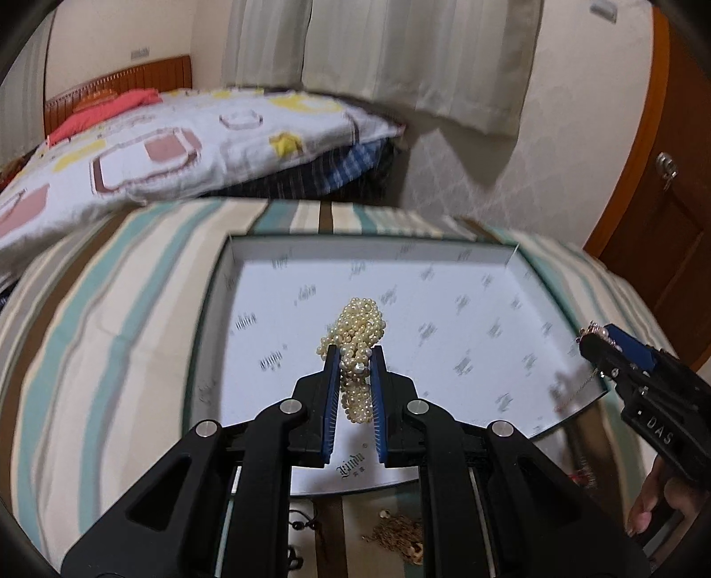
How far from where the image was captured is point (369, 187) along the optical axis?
96.8cm

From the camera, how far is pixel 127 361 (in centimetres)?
15.4

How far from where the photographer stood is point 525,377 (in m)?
0.20

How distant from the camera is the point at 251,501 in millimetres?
42

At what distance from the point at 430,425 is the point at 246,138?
0.67m

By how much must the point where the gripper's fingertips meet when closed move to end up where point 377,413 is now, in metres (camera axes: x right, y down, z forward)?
(0.007, 0.005, -0.050)

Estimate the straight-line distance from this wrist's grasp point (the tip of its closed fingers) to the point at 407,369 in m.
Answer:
0.08

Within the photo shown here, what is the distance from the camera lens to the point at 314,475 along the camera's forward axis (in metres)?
0.13

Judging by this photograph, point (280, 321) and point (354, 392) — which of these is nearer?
point (354, 392)

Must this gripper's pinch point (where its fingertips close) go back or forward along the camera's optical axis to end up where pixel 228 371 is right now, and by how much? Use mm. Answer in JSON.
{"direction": "forward", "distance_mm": 41}

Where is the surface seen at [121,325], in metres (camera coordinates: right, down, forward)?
(-0.205, 0.033, 0.173)

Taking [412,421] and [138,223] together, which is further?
[138,223]

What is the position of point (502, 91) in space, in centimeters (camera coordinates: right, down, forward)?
(38.5, -51.2, 50.3)

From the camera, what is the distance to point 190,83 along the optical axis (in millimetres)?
1547

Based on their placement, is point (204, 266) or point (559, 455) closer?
point (559, 455)

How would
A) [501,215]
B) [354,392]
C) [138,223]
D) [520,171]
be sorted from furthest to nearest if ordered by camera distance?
1. [501,215]
2. [520,171]
3. [138,223]
4. [354,392]

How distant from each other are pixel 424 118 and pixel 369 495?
957 millimetres

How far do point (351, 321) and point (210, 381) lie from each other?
0.11 m

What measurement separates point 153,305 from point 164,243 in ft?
0.32

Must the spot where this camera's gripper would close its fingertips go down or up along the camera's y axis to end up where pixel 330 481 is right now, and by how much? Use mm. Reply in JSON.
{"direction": "down", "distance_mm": 79}

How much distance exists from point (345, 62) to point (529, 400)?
41.26 inches

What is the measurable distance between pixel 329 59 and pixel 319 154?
513 mm

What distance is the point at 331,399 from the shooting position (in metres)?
0.09

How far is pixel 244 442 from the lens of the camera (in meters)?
0.07

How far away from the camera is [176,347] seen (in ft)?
0.58

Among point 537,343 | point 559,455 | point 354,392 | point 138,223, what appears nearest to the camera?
point 354,392

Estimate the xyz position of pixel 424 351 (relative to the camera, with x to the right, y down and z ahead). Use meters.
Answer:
(0.055, 0.051, 0.211)
